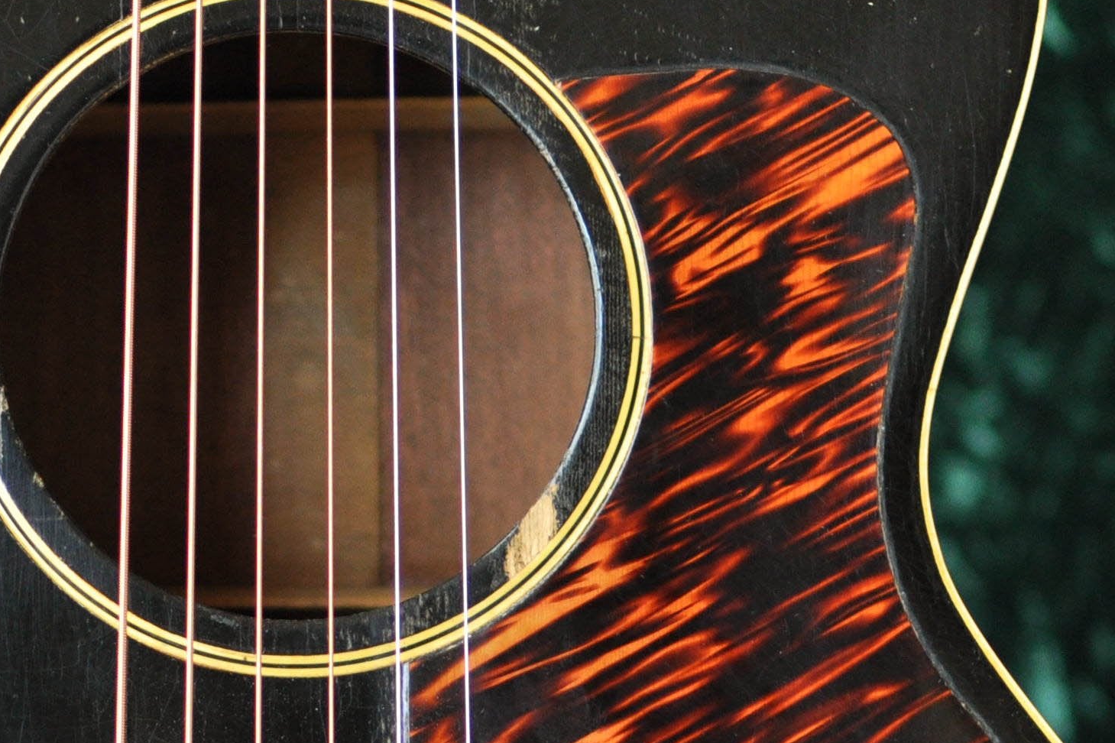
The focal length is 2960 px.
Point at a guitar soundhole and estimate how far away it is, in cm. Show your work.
Location: (305, 329)
Endpoints: (3, 283), (593, 374)
Apparent size = √((593 − 3)² + (374 − 283)²) = 597 px
Physical size ≈ 11.0 cm
Distance from the camera = focal length × physical size / apparent size = 2960 × 11.0 / 597 = 54.5 cm
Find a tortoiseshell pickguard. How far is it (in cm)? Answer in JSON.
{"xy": [743, 650], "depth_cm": 49.4}
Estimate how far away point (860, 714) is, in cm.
49.3
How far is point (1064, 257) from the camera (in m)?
0.692
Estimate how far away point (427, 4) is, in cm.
51.1
